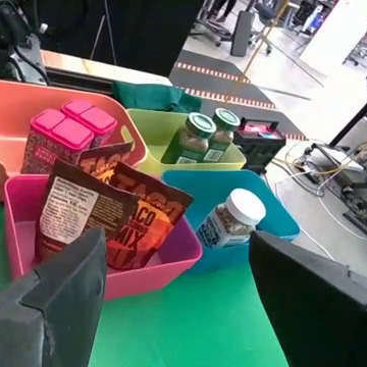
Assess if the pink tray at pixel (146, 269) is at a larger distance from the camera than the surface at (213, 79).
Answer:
no
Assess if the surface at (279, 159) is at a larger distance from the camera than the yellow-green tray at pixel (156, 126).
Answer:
yes
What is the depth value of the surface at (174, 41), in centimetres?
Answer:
The z-distance from the camera to the surface at (174, 41) is 222.5 cm.
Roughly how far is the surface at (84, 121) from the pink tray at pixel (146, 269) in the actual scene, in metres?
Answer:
The surface at (84, 121) and the pink tray at pixel (146, 269) are 0.199 m apart.
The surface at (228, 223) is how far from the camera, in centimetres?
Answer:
The distance between the lens and the surface at (228, 223) is 38.0 cm.
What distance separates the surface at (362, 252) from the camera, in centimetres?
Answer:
Along the camera's viewing axis, the surface at (362, 252) is 242.5 cm out.
